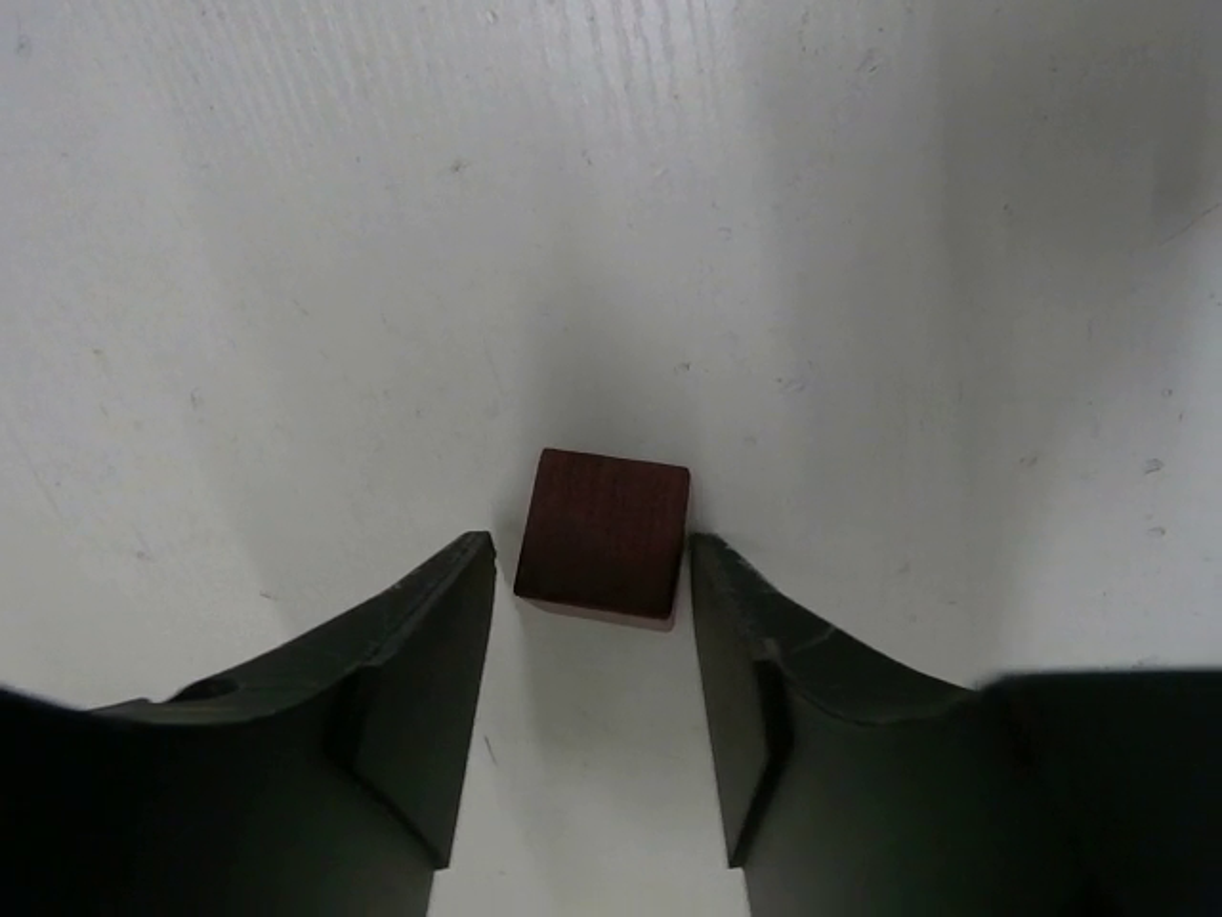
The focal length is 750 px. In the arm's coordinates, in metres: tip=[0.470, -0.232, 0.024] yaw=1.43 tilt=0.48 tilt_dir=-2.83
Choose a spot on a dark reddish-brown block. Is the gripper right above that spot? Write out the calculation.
Dark reddish-brown block: pixel (608, 516)
Where the gripper would land: (587, 550)
Gap right in the image ≈ 0.006 m
Gap up in the image ≈ 0.010 m
Image right, in the arm's axes = (cos(yaw), sin(yaw)) = (cos(1.43), sin(1.43)) = (0.140, 0.990)
Image up, in the arm's axes = (-sin(yaw), cos(yaw)) = (-0.990, 0.140)
Move = gap right × image right + gap up × image up = 0.006 × (0.140, 0.990) + 0.010 × (-0.990, 0.140) = (-0.009, 0.007) m
Target = tip + move = (0.470, -0.232) + (-0.009, 0.007) = (0.461, -0.225) m
Distance to move = √((-0.009)² + 0.007²) = 0.011 m
Lined up (within 0.02 m)? 0.011 < 0.02, so yes
